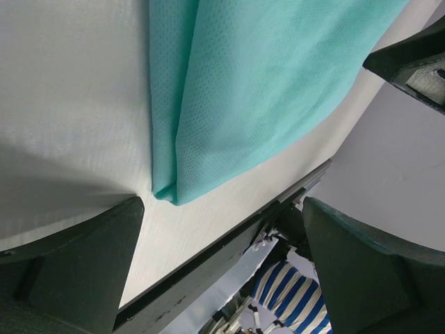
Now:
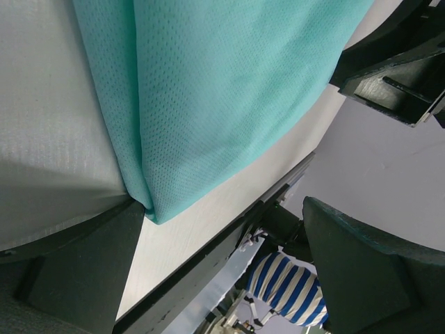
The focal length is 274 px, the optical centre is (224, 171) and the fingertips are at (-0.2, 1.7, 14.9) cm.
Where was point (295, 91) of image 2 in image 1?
[319, 91]
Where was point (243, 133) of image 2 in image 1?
[268, 125]
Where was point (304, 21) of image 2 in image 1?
[334, 24]
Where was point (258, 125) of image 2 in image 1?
[282, 119]
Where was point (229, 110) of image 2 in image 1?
[260, 98]
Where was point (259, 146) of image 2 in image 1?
[280, 141]
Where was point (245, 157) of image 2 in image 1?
[266, 149]
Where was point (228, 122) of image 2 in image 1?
[257, 108]
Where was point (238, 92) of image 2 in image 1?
[269, 82]
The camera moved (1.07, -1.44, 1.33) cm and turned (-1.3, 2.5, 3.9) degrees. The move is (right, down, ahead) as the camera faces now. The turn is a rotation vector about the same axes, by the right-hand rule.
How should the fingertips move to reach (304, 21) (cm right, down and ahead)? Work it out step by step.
In image 1: (334, 24)
Lens distortion: small
With the camera's turn undone = (334, 24) rotated by (1.3, -2.5, -3.9) degrees = (311, 12)
Shift in y = 12 - 21 = -9 px, too small to triangulate
Estimated depth: about 14.7 cm
Right of the camera: about 4.3 cm
Down from the camera: about -8.2 cm
From the fingertips = (right, down, depth) - fingertips = (4.3, -8.2, 14.7) - (-0.2, 1.7, 14.9) = (4.5, -9.9, -0.2) cm
Would the fingertips close on that exact spot? no
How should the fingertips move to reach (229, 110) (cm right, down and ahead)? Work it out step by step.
In image 1: (260, 98)
Lens distortion: small
With the camera's turn undone = (260, 98) rotated by (1.3, -2.5, -3.9) degrees = (243, 90)
Shift in y = 90 - 110 = -20 px
Pixels from centre = 90 - 171 = -81 px
Depth = (focal length * move down - pixels from centre * move ahead) / shift = (274 * (-1.44) - (-81) * 1.33) / (-20) = (-394.56 - (-107.73)) / (-20) = -286.83 / (-20) = 14.3 cm
Right of the camera = (x - centre x) * depth / focal length = (229 - 224) * 14.3 / 274 = 0.3 cm
Down from the camera = (y - centre y) * depth / focal length = (110 - 171) * 14.3 / 274 = -3.2 cm
From the fingertips = (right, down, depth) - fingertips = (0.3, -3.2, 14.3) - (-0.2, 1.7, 14.9) = (0.5, -4.9, -0.6) cm
Would the fingertips close on that exact spot? no
